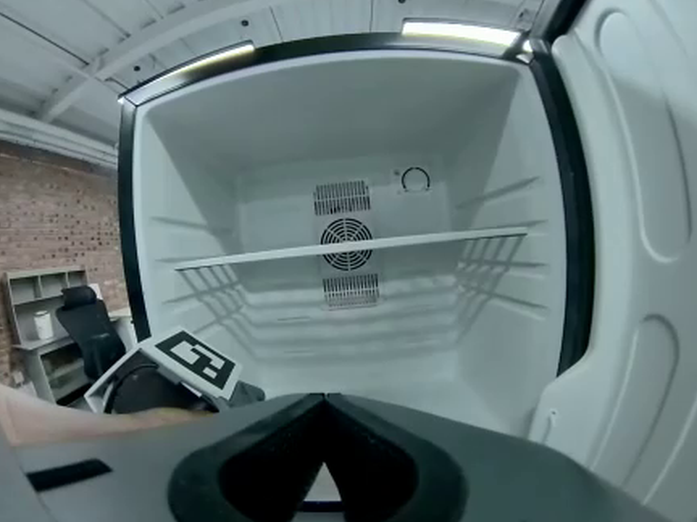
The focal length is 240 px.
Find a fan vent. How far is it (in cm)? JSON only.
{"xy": [346, 292], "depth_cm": 38.5}
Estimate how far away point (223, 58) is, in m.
0.160
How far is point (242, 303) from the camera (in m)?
0.371
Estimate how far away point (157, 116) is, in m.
0.179
